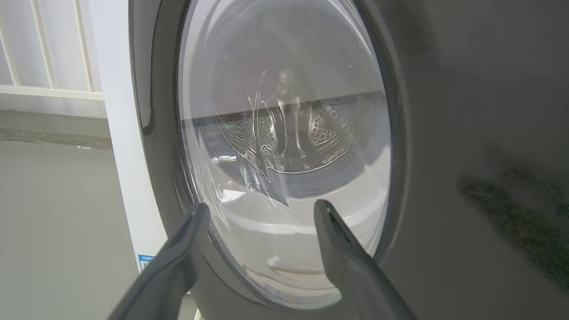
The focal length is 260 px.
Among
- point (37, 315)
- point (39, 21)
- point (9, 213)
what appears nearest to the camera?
point (37, 315)

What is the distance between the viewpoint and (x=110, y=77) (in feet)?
1.228

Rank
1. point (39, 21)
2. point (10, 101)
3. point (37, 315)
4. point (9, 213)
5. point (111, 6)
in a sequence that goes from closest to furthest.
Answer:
point (111, 6), point (37, 315), point (9, 213), point (39, 21), point (10, 101)

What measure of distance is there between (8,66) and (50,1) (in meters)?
0.364

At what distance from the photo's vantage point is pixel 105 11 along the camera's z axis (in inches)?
13.25

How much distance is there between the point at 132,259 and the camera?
0.662 metres

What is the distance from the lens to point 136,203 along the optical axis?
469 mm

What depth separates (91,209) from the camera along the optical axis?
81.6 cm

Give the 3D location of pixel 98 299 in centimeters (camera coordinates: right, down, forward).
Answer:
(-41.9, 31.7, 55.4)

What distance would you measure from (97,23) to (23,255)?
0.670m

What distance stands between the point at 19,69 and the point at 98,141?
0.442 m

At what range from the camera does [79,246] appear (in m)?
0.677

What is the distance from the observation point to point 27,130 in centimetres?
110.1

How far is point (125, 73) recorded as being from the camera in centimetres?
37.2

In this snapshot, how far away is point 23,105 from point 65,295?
114.5cm

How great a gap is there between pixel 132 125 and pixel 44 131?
3.687 feet

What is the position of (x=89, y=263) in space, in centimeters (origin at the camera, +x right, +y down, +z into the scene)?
(-50.2, 26.8, 63.5)

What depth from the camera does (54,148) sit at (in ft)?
3.703

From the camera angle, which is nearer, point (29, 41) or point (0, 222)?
point (0, 222)

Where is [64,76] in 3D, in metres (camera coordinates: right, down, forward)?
(-0.958, -0.363, 1.068)

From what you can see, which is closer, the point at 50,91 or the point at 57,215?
the point at 57,215

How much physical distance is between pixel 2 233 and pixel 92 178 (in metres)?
0.337

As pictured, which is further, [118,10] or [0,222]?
[0,222]
